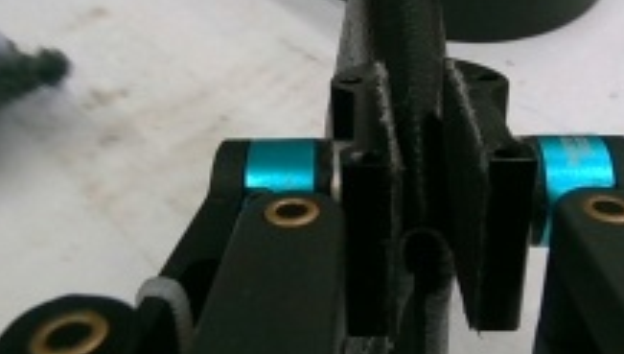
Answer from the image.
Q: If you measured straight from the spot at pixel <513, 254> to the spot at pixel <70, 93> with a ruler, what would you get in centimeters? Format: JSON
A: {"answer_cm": 26.7}
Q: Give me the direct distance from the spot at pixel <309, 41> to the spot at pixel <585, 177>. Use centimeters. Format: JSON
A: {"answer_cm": 24.1}
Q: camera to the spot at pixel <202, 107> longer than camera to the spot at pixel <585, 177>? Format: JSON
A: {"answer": true}
